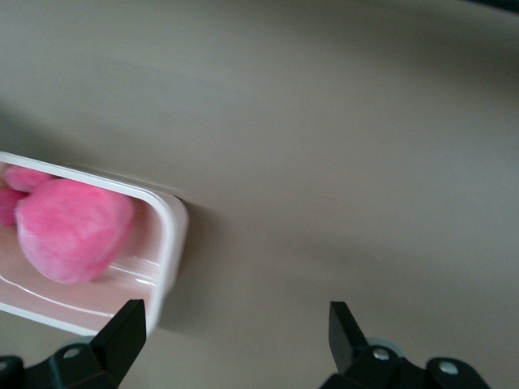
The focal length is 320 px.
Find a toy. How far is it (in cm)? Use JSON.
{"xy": [91, 212], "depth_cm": 46.9}
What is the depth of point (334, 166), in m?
0.544
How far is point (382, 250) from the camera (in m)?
0.550
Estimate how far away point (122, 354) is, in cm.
12.6
